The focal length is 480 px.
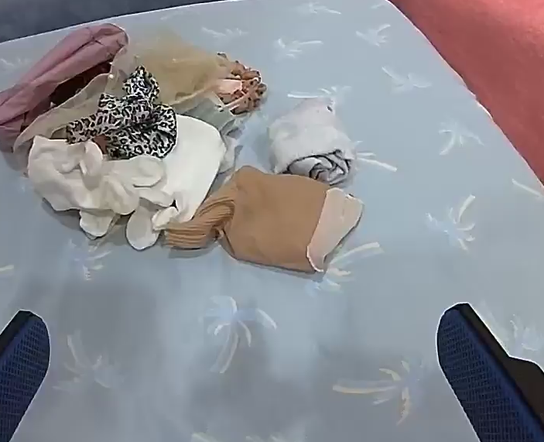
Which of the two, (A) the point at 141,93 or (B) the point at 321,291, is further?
(A) the point at 141,93

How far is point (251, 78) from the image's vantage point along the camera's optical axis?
1.335ft

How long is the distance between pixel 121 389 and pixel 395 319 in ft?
0.537

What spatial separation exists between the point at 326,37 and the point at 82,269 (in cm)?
34.4

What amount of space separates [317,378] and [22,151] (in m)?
0.275

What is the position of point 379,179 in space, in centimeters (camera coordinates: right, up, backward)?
(8.0, 3.0, -34.8)

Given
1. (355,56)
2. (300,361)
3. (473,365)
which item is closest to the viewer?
(473,365)

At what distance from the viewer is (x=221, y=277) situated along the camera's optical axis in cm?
29.8

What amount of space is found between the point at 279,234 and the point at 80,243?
0.464 ft

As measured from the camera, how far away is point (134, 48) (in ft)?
1.120

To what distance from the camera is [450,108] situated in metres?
0.401

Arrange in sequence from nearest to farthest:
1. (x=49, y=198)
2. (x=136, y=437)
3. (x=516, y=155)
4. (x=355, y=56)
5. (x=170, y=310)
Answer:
(x=136, y=437) → (x=170, y=310) → (x=49, y=198) → (x=516, y=155) → (x=355, y=56)

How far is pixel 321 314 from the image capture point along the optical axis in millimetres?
280

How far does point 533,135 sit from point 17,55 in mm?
627

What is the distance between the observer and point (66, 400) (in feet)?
0.799

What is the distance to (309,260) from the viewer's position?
0.282 metres

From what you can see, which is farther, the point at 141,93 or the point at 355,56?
the point at 355,56

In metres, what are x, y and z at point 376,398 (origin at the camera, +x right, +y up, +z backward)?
(0.057, -0.097, -0.246)

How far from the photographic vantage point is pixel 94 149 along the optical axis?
285 mm

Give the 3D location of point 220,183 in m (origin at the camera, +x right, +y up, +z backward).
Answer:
(-0.038, 0.027, -0.349)

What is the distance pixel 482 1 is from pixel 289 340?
455mm

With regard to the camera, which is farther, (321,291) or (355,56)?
(355,56)

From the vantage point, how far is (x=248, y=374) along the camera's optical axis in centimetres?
25.7
